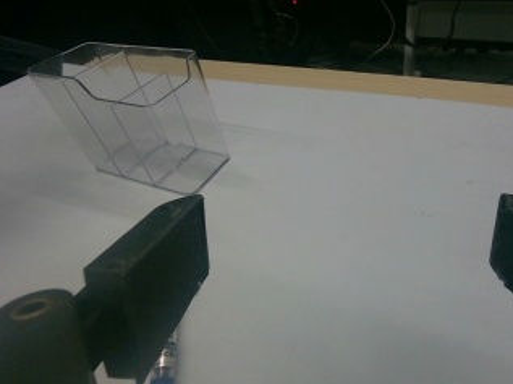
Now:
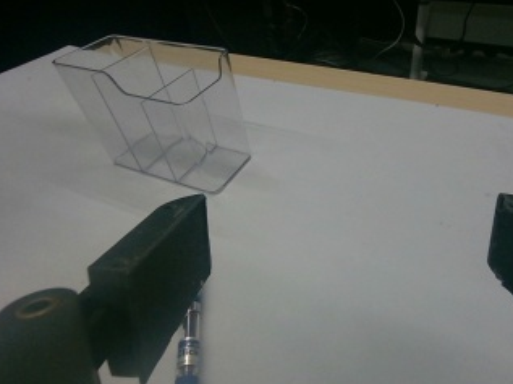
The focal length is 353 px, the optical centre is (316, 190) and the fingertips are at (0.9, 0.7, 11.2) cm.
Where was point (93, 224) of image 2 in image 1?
[75, 230]
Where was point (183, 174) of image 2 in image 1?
[161, 177]
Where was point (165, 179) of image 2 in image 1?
[144, 182]
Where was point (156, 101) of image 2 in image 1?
[125, 104]
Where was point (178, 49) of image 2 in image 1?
[151, 53]
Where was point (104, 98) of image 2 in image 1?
[77, 104]
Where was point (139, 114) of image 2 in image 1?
[112, 119]
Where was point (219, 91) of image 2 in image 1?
[191, 93]
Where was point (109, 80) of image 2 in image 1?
[79, 85]
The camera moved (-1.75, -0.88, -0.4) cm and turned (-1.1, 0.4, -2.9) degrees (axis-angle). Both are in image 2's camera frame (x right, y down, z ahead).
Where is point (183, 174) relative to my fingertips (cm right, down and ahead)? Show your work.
Same point in image 1: (161, 177)
Lens distortion: small
With the camera's turn undone = (161, 177) rotated by (1.1, -0.4, 2.9) degrees = (159, 162)
Parallax in x = 159 - 183 = -24 px
Pixels from centre = 159 - 316 = -157 px
Depth = (focal length * move right - pixels from centre * move ahead) / parallax = (353 * (-1.75) - (-157) * (-0.4)) / (-24) = (-617.75 - 62.8) / (-24) = -680.55 / (-24) = 28.4 cm
Right of the camera = (x - centre x) * depth / focal length = (183 - 316) * 28.4 / 353 = -10.7 cm
Down from the camera = (y - centre y) * depth / focal length = (174 - 190) * 28.4 / 353 = -1.3 cm
Offset = (right, down, depth) - fingertips = (-10.7, -1.3, 28.4) - (0.9, 0.7, 11.2) = (-11.6, -2.0, 17.2) cm
Between the fingers? no
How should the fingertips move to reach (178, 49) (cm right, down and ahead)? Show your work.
Same point in image 1: (151, 53)
Lens distortion: small
With the camera's turn undone = (151, 53) rotated by (1.1, -0.4, 2.9) degrees = (154, 36)
Parallax in x = 154 - 178 = -24 px
Pixels from centre = 154 - 316 = -162 px
Depth = (focal length * move right - pixels from centre * move ahead) / parallax = (353 * (-1.75) - (-162) * (-0.4)) / (-24) = (-617.75 - 64.8) / (-24) = -682.55 / (-24) = 28.4 cm
Right of the camera = (x - centre x) * depth / focal length = (178 - 316) * 28.4 / 353 = -11.1 cm
Down from the camera = (y - centre y) * depth / focal length = (49 - 190) * 28.4 / 353 = -11.3 cm
Offset = (right, down, depth) - fingertips = (-11.1, -11.3, 28.4) - (0.9, 0.7, 11.2) = (-12.0, -12.0, 17.2) cm
Between the fingers? no
